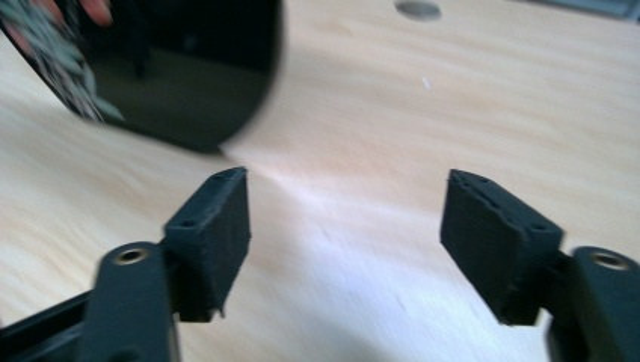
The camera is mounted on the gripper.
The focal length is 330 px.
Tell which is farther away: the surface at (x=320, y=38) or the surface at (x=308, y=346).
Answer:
surface at (x=320, y=38)
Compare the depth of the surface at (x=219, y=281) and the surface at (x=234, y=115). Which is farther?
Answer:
surface at (x=234, y=115)
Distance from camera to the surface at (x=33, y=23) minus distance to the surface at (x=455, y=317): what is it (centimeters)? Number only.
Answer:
2.7
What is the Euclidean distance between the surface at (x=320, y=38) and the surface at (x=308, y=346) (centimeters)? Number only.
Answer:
26.0
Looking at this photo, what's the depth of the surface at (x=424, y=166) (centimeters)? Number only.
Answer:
20.4
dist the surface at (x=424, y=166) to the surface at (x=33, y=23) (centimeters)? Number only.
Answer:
23.2
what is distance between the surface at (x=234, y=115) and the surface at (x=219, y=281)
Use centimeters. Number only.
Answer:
11.0
